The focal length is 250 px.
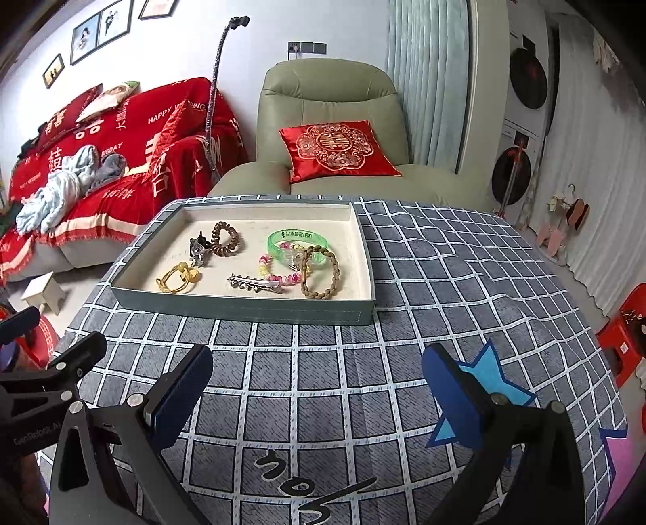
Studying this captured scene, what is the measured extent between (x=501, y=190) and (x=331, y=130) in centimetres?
124.9

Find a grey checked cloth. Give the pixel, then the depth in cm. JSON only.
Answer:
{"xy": [464, 275], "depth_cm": 29.0}

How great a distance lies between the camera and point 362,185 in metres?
0.774

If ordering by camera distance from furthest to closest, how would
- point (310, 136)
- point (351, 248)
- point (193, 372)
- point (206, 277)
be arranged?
point (310, 136), point (351, 248), point (206, 277), point (193, 372)

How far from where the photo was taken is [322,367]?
7.83 inches

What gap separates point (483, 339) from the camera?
215 millimetres

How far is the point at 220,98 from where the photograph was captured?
1162 mm

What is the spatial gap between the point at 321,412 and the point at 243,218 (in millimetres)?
317

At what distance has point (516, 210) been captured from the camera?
5.082 ft

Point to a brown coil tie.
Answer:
[227, 238]

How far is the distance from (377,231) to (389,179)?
53.8 cm

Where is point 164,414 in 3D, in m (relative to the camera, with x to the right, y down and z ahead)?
(-0.050, 0.045, 0.061)

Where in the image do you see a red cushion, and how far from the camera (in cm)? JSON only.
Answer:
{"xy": [335, 150], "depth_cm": 85.9}

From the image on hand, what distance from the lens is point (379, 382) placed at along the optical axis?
0.613ft

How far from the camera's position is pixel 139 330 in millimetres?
215

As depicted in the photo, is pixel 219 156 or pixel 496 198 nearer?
pixel 219 156

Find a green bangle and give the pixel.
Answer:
(298,236)

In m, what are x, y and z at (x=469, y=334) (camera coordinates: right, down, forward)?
(0.162, 0.062, 0.221)

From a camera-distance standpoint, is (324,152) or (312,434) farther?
(324,152)

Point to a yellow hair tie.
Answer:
(178, 279)

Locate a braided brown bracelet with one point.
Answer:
[321,273]

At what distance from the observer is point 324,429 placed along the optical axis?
15.8 cm

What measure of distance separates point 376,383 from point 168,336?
200 mm
